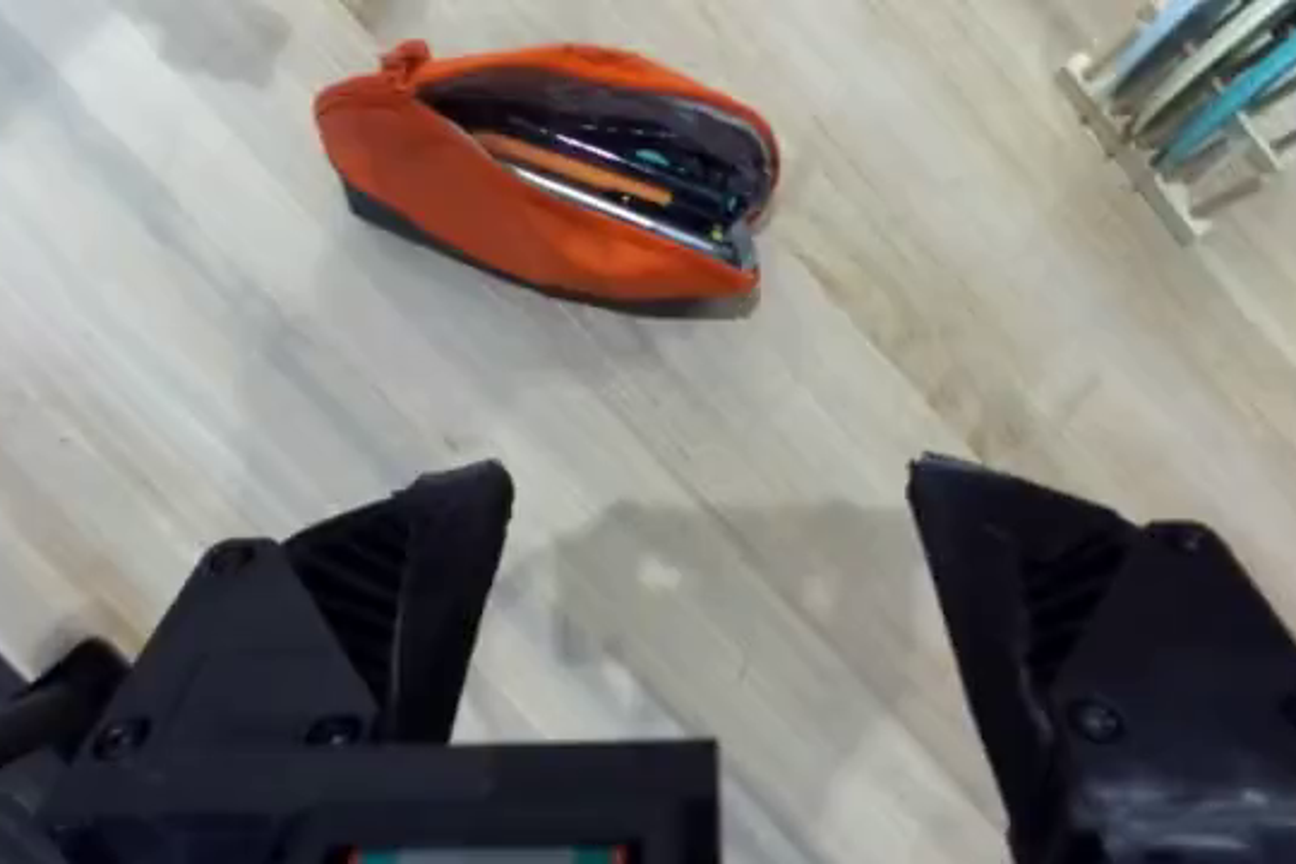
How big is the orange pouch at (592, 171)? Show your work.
True span ~ 22.1 cm
Opposite edges: (318, 124), (767, 202)
Span in pixels = sqrt((767 - 318)**2 + (202 - 124)**2) = 456 px
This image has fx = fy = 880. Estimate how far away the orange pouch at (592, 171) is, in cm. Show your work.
Distance from the camera = focal length * true span / span in pixels = 880 * 22.1 / 456 = 42.6 cm
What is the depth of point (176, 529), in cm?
46.1
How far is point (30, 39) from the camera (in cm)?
46.7
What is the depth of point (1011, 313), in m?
0.509
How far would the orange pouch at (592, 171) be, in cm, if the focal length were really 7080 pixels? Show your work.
Distance from the camera = focal length * true span / span in pixels = 7080 * 22.1 / 456 = 343.1 cm
